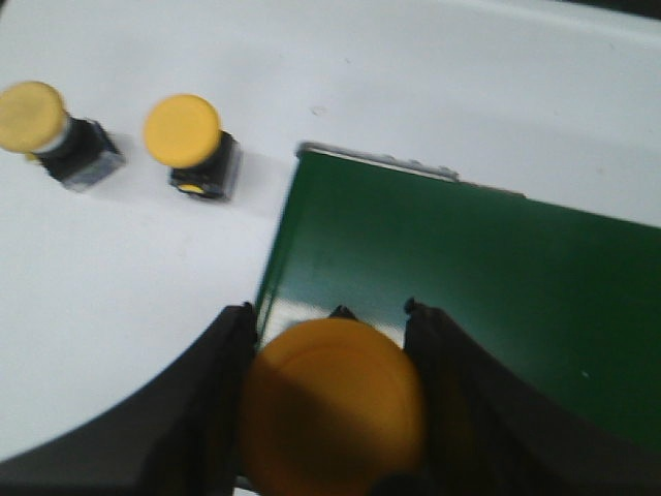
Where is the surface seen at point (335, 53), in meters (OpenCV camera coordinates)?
(0.002, -0.113, 0.335)

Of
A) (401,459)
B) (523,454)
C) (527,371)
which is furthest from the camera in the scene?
(527,371)

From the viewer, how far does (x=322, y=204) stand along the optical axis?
0.241 meters

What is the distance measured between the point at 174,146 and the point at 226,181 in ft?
0.175

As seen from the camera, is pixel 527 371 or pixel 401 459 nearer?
pixel 401 459

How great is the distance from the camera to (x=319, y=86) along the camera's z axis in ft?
1.082

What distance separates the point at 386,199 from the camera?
240mm

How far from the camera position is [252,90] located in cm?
33.0

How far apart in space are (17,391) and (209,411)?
26.6 cm

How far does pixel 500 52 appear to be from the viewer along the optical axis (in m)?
0.333

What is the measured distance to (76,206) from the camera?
31.4cm

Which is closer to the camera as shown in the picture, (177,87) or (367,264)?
(367,264)

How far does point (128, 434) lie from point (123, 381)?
0.808 ft

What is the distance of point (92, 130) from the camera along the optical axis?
0.955ft

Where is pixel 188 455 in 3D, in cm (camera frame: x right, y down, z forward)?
(-2.1, 3.3, 7.4)

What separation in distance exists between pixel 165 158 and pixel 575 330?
0.667 feet

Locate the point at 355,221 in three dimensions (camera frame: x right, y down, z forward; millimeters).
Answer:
(12, -2, 238)

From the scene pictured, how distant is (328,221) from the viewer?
23.9 cm

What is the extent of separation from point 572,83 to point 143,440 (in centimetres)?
33.8

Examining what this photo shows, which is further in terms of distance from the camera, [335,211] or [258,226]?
[258,226]

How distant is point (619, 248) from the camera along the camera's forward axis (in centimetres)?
23.4

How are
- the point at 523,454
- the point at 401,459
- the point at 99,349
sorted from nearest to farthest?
the point at 523,454, the point at 401,459, the point at 99,349

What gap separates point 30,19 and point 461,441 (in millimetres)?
386
